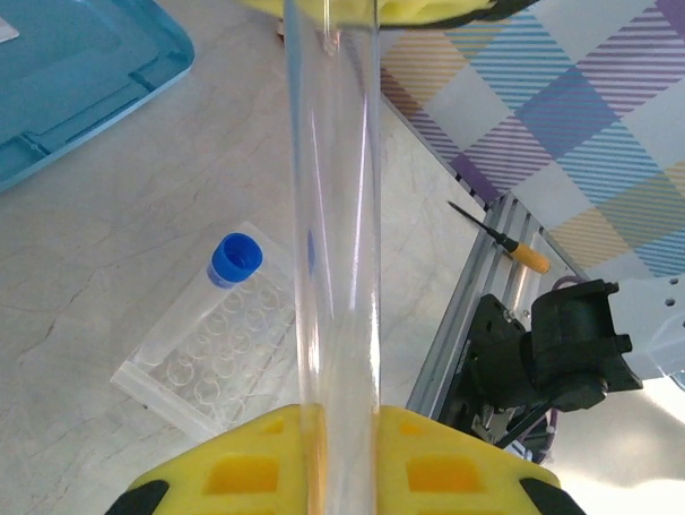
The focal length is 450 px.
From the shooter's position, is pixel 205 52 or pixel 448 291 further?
pixel 448 291

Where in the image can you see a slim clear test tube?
(336,207)

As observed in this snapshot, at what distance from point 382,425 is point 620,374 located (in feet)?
1.008

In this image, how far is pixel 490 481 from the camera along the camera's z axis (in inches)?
2.51

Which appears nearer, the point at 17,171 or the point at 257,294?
the point at 17,171

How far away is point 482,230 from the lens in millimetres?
565

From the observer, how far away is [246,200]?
0.372 metres

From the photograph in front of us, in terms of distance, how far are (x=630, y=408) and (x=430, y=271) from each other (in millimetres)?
377

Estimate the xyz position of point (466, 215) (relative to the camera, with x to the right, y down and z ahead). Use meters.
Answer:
(0.154, -0.052, 0.555)

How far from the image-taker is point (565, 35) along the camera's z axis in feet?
1.674

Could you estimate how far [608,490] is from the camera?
494 millimetres

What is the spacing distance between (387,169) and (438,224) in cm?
8.7

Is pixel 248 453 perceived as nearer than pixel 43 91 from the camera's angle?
Yes

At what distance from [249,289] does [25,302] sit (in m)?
0.140

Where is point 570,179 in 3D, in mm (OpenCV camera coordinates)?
(311, -106, 605)

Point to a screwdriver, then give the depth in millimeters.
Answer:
(505, 241), 563 millimeters

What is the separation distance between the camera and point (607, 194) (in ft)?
1.954

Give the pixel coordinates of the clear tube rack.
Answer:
[215,366]

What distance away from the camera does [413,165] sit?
53.6cm

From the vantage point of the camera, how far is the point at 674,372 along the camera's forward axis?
30.1 centimetres
